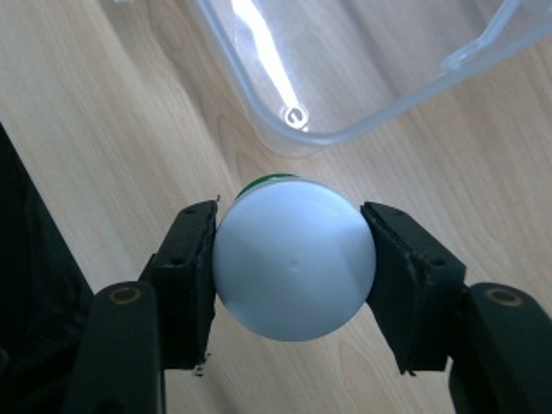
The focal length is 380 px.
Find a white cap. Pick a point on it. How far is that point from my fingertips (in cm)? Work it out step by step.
Where the fingertips would meet: at (286, 228), depth ≈ 11.2 cm
White cap: at (294, 244), depth ≈ 8.6 cm
Ahead = object depth − fingertip depth = 8.6 − 11.2 = -2.6 cm
Right of the fingertips ≈ 0.0 cm
Down from the fingertips ≈ 0.2 cm
Straight-line distance = √(ahead² + right² + down²) = √((-2.6)² + 0.0² + 0.2²) = 2.6 cm
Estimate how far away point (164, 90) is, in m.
0.257
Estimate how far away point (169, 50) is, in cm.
25.7
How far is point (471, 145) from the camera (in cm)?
26.1
